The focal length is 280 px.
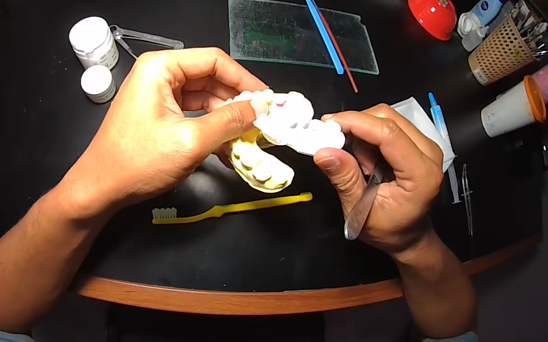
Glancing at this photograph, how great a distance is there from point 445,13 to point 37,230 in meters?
0.629

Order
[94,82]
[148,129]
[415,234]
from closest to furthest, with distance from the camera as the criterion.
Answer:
[148,129], [415,234], [94,82]

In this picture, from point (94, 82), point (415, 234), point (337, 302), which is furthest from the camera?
point (337, 302)

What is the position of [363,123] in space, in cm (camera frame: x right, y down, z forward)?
(5.8, -2.9, 17.3)

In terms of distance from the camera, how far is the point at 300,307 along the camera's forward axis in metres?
0.264

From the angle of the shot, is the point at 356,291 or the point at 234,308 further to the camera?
the point at 356,291

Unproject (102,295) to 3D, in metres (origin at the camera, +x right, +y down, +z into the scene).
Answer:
(-0.156, 0.125, 0.215)

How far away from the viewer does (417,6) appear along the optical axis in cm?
40.8

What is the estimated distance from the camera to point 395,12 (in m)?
0.458

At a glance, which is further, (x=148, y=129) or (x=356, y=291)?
(x=356, y=291)

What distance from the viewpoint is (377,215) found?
0.618ft

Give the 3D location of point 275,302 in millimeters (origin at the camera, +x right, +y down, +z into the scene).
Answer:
(6, 130, 260)

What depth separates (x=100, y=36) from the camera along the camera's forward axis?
0.700 ft

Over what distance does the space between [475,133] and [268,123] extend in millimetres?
573

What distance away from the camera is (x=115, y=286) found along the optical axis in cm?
22.1

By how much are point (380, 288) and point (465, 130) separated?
1.479 ft

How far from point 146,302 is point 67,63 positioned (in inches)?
11.10

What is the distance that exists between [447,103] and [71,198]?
679 millimetres

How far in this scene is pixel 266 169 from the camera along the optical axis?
0.174 m

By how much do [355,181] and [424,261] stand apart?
0.119 m

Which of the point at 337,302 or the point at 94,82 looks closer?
the point at 94,82

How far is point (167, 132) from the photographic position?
0.139m

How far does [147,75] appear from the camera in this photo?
0.145 m
